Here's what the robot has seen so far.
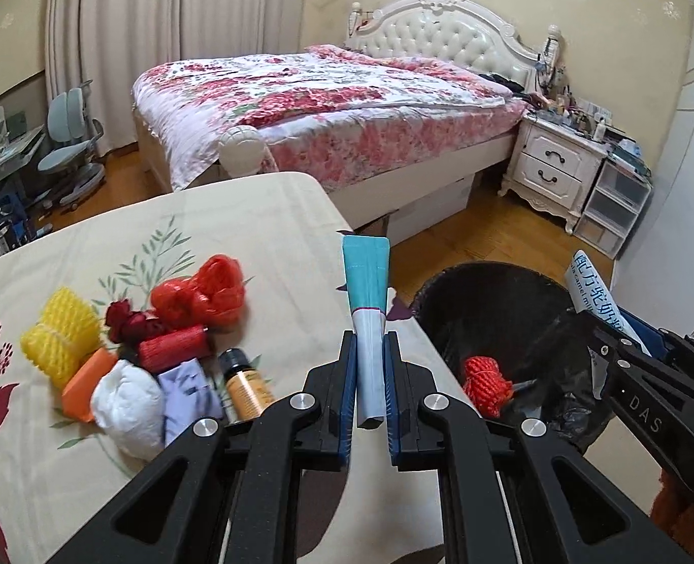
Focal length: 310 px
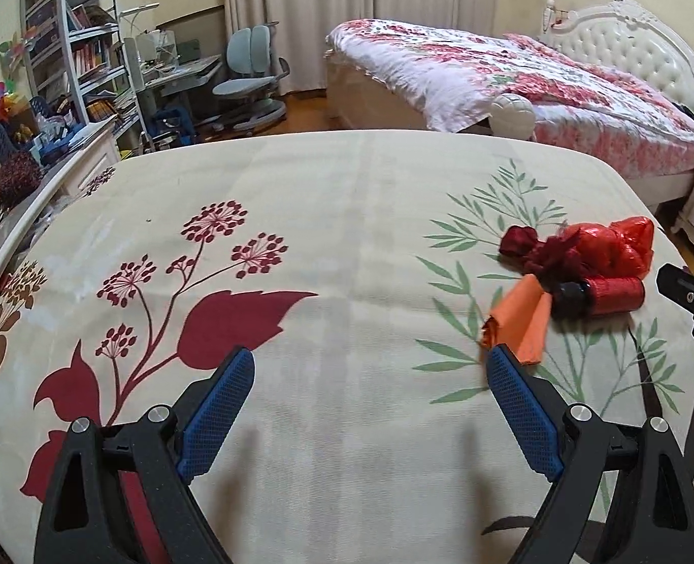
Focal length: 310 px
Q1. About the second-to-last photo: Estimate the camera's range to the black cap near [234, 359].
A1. 0.2 m.

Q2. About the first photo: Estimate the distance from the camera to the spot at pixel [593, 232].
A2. 1.4 m.

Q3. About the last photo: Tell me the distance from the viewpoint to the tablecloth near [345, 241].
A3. 0.2 m.

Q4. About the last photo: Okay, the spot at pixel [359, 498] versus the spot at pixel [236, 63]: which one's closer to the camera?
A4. The spot at pixel [359, 498].

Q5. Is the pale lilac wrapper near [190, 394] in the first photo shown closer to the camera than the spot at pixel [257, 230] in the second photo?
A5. Yep.

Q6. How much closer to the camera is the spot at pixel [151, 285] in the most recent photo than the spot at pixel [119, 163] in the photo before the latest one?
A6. 1.8 m.

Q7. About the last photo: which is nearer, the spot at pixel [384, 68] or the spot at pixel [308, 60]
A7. The spot at pixel [384, 68].

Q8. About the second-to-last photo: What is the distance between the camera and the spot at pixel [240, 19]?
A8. 2.0 m.

